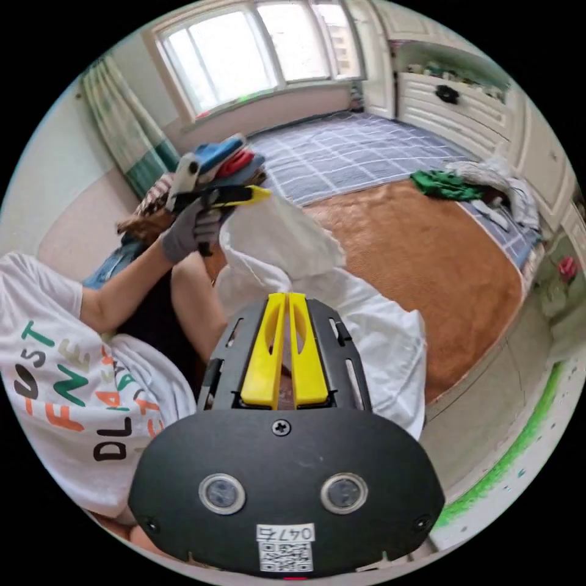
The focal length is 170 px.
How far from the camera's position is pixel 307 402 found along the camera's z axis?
60 mm

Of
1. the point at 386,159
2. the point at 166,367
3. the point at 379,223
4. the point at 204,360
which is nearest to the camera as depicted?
the point at 166,367

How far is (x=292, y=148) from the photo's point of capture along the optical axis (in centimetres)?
109.4

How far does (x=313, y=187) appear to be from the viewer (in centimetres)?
76.1

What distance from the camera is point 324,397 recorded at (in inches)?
2.37

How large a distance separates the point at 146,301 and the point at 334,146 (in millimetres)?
1511

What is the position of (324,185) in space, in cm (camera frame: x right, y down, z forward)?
(15.0, -57.5, 75.6)

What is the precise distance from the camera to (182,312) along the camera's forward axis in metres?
0.443

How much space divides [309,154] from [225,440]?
1.424 m

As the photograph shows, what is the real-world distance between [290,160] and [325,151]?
27.3cm

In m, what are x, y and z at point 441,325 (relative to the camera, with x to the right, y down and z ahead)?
(0.417, 0.076, 0.380)

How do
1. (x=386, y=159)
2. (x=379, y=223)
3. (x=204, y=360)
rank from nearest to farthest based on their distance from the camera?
(x=204, y=360), (x=379, y=223), (x=386, y=159)

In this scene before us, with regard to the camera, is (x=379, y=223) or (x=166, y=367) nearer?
(x=166, y=367)

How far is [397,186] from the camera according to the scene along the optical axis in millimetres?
667

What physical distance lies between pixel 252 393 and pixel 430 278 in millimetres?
606

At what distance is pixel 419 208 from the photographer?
1.908 ft

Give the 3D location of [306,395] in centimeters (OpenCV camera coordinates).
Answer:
(0.5, 3.8, 6.1)

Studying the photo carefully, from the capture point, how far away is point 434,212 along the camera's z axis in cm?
55.7

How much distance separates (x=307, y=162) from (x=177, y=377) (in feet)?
4.180

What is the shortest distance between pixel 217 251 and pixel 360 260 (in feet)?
1.829

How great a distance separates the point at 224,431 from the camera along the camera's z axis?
0.043 meters

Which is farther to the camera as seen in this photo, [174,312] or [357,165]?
[357,165]
